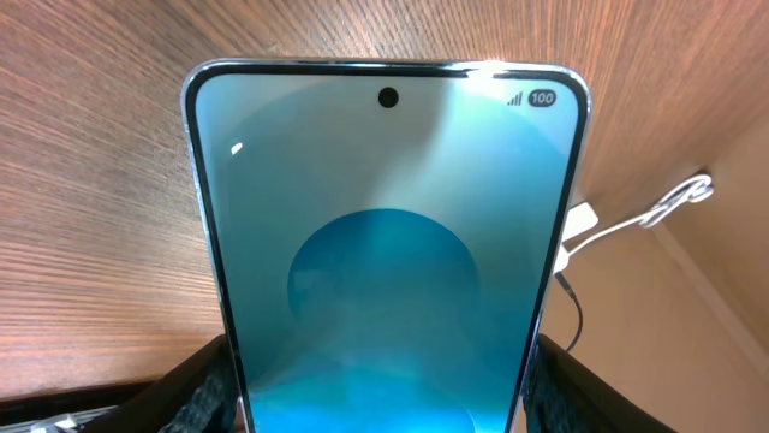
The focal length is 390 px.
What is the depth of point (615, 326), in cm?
78.7
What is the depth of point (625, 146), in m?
0.361
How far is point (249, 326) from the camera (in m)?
0.085
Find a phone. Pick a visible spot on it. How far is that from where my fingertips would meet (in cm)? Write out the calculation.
Where the fingertips would meet: pixel (381, 355), depth: about 9.5 cm
Phone: pixel (386, 170), depth: about 7.0 cm
Ahead = object depth - fingertip depth = 7.0 - 9.5 = -2.5 cm
Right of the fingertips: about 0.1 cm
Down from the fingertips: about -4.2 cm
Total distance = sqrt(ahead^2 + right^2 + down^2) = sqrt((-2.5)^2 + 0.1^2 + (-4.2)^2) = 4.9 cm
